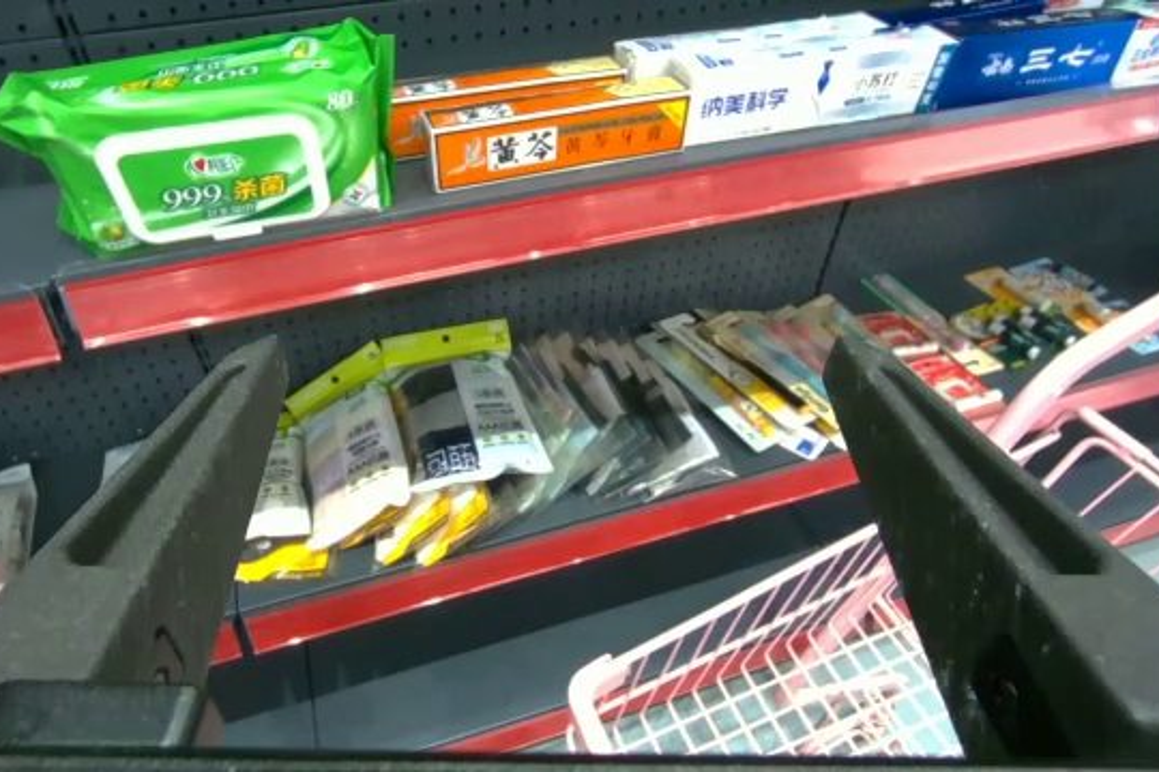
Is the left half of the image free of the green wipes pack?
No
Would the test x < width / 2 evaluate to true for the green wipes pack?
Yes
